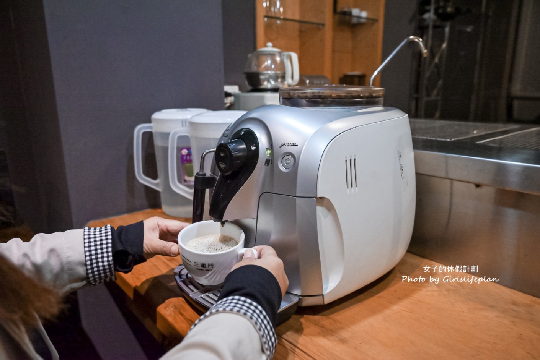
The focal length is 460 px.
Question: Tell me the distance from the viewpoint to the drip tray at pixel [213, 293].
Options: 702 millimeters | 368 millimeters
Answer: 702 millimeters

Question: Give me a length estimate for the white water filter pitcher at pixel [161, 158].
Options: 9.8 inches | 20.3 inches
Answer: 9.8 inches

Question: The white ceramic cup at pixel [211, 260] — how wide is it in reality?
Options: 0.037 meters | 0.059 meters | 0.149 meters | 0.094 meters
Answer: 0.094 meters

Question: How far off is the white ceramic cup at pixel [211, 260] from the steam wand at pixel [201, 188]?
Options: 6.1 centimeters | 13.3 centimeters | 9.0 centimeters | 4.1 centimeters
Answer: 13.3 centimeters

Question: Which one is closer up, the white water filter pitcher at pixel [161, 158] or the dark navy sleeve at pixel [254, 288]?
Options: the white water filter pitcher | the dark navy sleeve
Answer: the dark navy sleeve

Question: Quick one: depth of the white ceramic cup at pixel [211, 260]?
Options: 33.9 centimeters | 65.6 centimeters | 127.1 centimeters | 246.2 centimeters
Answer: 65.6 centimeters

